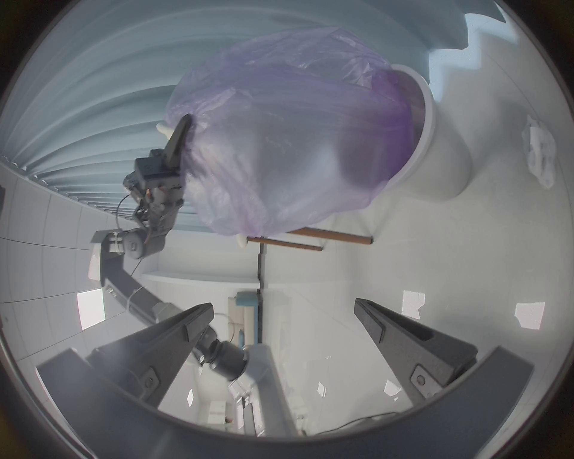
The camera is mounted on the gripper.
distance camera the surface at (186,130)
(in cm) Roughly is fine. Just the number.
=> 16
Of the surface at (255,263) and the surface at (397,197), which sits deeper in the scene?
=> surface at (255,263)
How far into the scene is the surface at (293,270), counting from the camera (cm)? Roughly is fine. Just the number.
=> 133
How far away does the surface at (227,317) sit from the point where this was shot (cm)? Roughly is fine. Just the number.
=> 323
What depth does the camera see the surface at (311,315) at (cm)? Roughly is fine. Just the number.
=> 88
Tell me how far it is between the surface at (293,270) and the surface at (311,315). (in cm) Roughly is fine. Just the number.
=> 49
Estimate how far from the lens the surface at (344,335) is. (in cm) Roughly is fine. Just the number.
=> 55
Tell me the distance between the surface at (227,317) and the surface at (186,130). (in cm) Roughly is fine. Just the number.
=> 396
